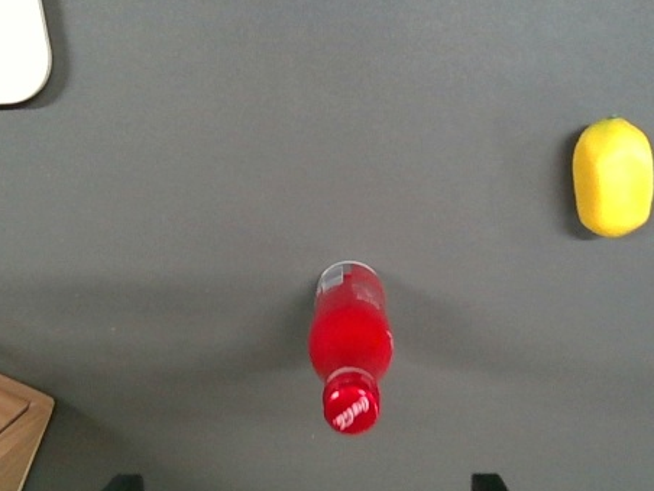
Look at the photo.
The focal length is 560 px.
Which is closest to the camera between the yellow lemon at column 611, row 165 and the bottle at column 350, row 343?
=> the bottle
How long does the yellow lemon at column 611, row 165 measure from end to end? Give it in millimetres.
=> 81 mm
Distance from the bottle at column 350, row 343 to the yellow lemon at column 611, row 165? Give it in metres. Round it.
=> 0.22 m
